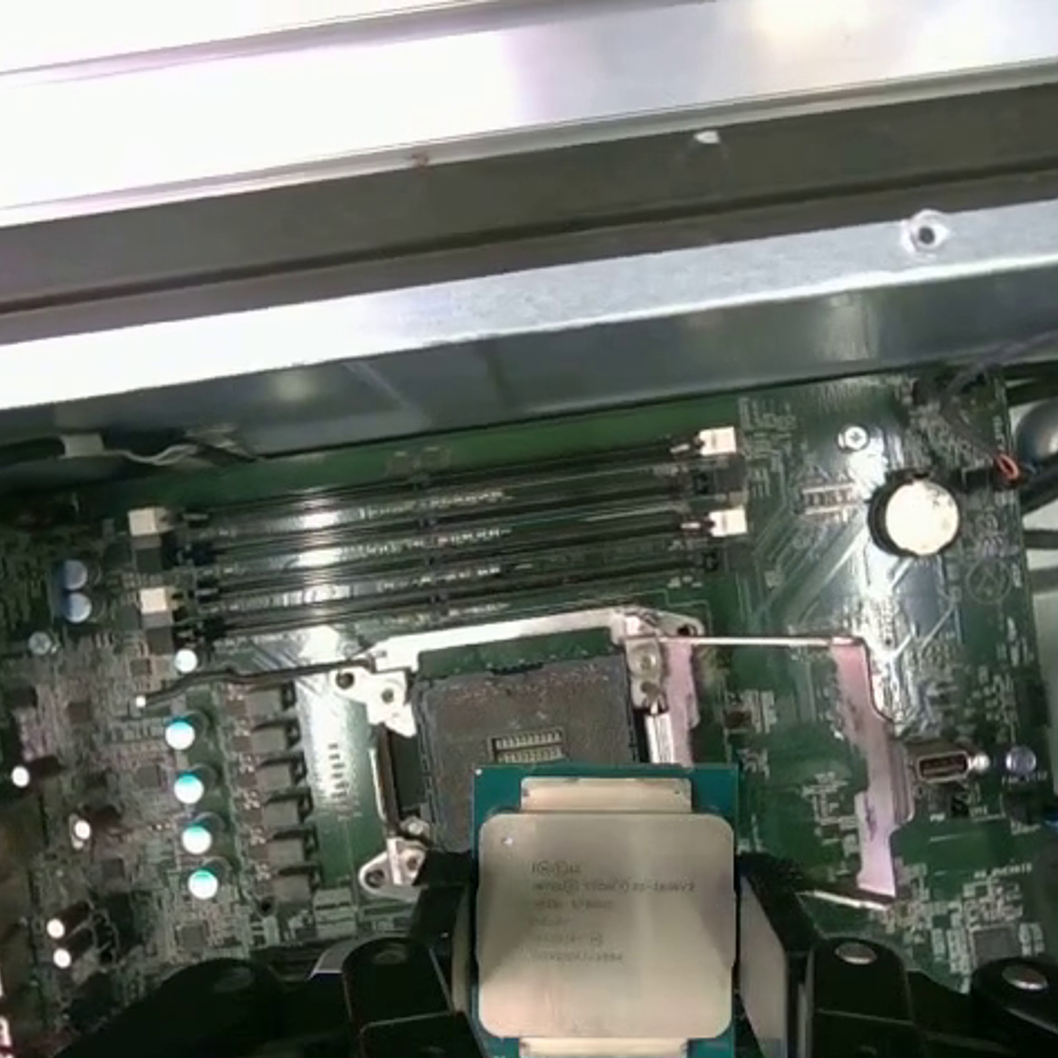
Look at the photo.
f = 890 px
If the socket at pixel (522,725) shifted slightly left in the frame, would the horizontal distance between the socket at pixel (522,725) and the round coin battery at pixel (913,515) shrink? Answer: No
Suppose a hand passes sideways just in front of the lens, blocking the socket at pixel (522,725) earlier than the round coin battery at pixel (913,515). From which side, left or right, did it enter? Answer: Left
